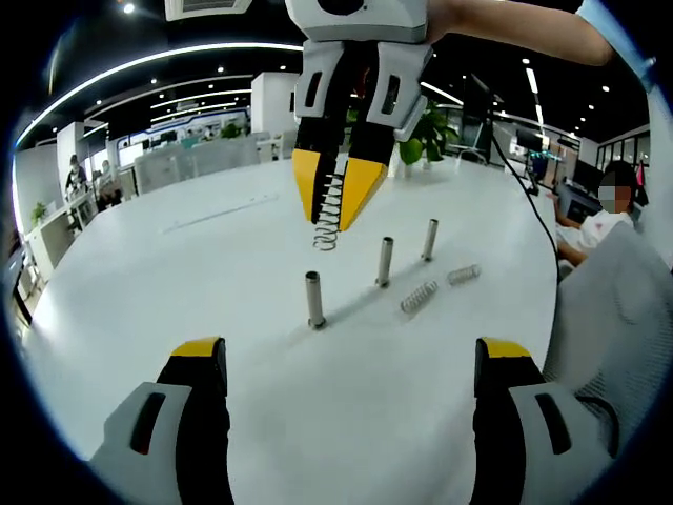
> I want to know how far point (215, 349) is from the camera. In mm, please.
81mm.
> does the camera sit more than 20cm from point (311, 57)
No.
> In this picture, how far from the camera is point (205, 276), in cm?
24.6cm.
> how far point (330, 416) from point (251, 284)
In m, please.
0.171m.
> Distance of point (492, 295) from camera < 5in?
No.
